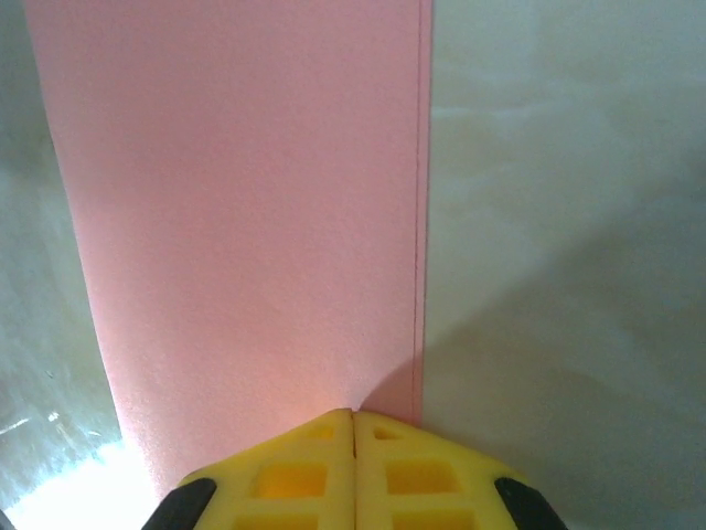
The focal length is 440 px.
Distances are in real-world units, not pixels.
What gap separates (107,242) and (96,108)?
0.037 metres

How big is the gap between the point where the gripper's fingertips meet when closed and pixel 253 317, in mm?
35

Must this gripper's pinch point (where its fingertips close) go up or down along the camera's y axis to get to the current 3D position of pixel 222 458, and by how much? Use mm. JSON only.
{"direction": "down", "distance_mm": 20}

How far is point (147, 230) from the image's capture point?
0.113 m

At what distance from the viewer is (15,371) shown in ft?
0.652

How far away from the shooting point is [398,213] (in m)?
0.074

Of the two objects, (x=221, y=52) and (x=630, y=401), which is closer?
(x=630, y=401)

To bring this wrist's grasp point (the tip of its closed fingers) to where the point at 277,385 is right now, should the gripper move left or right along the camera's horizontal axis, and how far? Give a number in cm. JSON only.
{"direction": "left", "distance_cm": 1.9}

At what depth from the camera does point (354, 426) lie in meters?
0.081

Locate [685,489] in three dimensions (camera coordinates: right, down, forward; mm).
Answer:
(48, 32, 62)

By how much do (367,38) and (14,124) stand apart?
12.7 cm

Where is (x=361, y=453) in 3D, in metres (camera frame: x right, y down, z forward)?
(0.001, 0.030, 0.071)

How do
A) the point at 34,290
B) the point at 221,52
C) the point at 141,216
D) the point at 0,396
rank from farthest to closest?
the point at 0,396 > the point at 34,290 > the point at 141,216 > the point at 221,52

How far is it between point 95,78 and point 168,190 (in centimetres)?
3.4

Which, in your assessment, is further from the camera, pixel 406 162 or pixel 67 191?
pixel 67 191

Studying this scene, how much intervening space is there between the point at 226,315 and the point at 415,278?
0.052m

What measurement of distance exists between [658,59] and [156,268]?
113 millimetres

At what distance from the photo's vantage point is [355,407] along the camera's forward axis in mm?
92

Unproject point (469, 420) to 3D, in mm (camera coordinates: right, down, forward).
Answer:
(21, 27, 78)

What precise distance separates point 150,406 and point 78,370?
0.142ft

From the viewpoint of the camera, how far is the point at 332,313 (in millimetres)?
88

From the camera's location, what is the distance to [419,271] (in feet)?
0.246

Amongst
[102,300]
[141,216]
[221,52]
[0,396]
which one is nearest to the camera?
[221,52]

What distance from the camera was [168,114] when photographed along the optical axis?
96 mm

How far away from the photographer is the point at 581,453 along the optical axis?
6.9 centimetres

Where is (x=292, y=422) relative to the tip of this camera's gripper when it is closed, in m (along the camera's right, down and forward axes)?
(-0.015, 0.001, 0.011)
